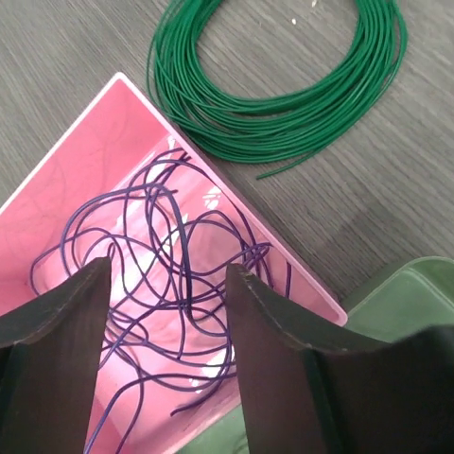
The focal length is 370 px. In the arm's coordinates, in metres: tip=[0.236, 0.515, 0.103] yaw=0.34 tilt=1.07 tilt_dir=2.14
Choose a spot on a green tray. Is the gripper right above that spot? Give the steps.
Green tray: pixel (419, 293)
Where the gripper would land: (218, 275)
Gap right in the picture ≈ 0.101 m
Gap up in the picture ≈ -0.009 m
Picture right, in the arm's axes = (cos(yaw), sin(yaw)) = (cos(0.34), sin(0.34)) = (0.943, 0.333)
Picture up, in the arm's axes = (-sin(yaw), cos(yaw)) = (-0.333, 0.943)
Move = gap right × picture right + gap up × picture up = 0.101 × (0.943, 0.333) + (-0.009) × (-0.333, 0.943) = (0.098, 0.025) m
Target = tip + move = (0.236, 0.515) + (0.098, 0.025) = (0.334, 0.540) m
Length of the move = √(0.098² + 0.025²) = 0.101 m
Lined up (within 0.02 m)? 0.101 ≥ 0.02, so no
